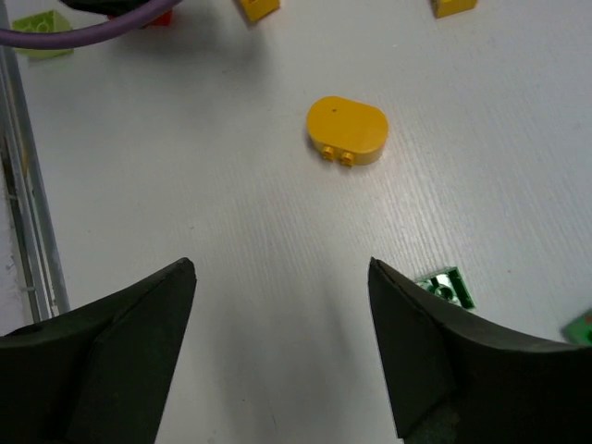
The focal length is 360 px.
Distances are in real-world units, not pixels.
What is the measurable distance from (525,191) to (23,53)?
1.603ft

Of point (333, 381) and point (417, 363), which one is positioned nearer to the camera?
point (417, 363)

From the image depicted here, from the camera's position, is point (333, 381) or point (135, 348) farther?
point (333, 381)

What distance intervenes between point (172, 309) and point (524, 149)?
285 millimetres

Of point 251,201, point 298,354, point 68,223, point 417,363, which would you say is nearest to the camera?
point 417,363

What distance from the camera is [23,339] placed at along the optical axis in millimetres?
69

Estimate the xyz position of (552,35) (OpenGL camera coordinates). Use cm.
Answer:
(20.5, 15.3, -28.6)

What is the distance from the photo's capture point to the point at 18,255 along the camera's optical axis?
1.131 feet

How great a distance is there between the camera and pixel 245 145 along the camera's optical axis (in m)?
0.319

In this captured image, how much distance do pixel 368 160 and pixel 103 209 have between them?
0.245 m

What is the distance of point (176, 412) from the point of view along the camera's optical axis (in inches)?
11.94

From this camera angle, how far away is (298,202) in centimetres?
30.6

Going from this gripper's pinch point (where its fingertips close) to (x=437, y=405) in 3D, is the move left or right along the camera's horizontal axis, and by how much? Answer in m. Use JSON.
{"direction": "right", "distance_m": 0.037}

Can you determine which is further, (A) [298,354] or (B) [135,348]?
(A) [298,354]

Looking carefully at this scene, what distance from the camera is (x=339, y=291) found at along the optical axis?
0.292 meters

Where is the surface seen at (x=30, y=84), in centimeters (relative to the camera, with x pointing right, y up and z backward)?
(-27.2, 14.6, -36.6)

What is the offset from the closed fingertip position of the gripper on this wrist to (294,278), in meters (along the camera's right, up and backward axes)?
(0.005, -0.026, -0.150)

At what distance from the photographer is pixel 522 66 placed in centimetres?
28.7

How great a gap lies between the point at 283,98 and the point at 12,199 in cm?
28.6

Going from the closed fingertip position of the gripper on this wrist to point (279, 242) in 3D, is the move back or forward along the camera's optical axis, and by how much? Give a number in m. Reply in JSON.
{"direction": "forward", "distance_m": 0.155}

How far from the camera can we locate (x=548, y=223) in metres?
0.272

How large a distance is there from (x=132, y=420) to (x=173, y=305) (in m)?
0.039

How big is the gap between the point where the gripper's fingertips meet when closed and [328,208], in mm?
158

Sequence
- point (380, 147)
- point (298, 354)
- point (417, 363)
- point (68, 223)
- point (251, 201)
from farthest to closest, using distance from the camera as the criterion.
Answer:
point (68, 223) > point (251, 201) > point (298, 354) > point (380, 147) > point (417, 363)

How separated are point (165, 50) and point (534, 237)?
0.361m

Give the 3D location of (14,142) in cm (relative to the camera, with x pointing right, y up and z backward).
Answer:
(-28.7, 8.6, -36.4)

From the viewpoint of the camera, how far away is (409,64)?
0.994 feet
